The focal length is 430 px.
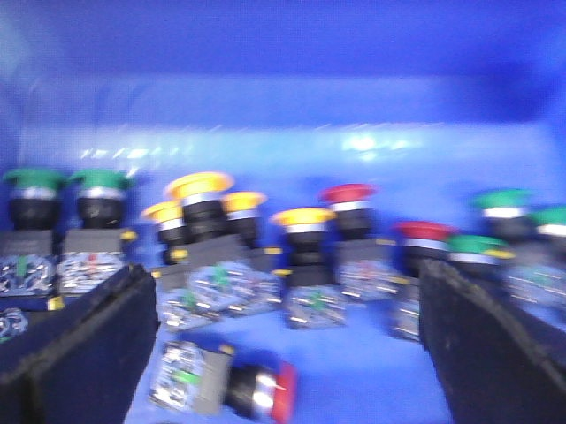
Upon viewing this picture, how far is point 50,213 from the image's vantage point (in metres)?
0.265

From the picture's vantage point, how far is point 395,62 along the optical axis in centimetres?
33.5

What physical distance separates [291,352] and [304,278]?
51mm

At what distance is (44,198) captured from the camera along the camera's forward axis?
0.264 metres

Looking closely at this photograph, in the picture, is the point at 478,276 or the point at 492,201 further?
the point at 492,201

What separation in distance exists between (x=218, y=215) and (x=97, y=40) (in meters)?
0.147

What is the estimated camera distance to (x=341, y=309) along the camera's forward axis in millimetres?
270

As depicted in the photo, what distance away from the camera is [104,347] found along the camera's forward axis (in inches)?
3.20

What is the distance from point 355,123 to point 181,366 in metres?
0.213

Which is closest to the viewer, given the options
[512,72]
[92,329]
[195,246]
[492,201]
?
[92,329]

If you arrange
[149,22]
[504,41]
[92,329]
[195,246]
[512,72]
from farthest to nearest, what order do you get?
[512,72] > [504,41] > [149,22] > [195,246] > [92,329]

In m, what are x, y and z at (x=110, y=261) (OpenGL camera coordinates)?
(-0.102, -0.041, -0.257)

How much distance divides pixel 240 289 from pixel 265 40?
170 mm

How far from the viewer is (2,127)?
278 mm

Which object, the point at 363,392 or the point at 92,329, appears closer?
the point at 92,329

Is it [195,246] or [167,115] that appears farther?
[167,115]

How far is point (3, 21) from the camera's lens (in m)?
0.264

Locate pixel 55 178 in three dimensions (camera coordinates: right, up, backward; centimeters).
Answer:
(-14.1, 0.8, -27.0)

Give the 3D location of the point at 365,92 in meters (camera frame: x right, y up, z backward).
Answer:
(0.066, 0.081, -0.351)

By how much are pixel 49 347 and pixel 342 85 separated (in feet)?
1.033

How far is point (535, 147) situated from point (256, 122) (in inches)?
8.81

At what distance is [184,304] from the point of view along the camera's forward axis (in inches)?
10.13

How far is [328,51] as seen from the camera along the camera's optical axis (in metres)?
0.318
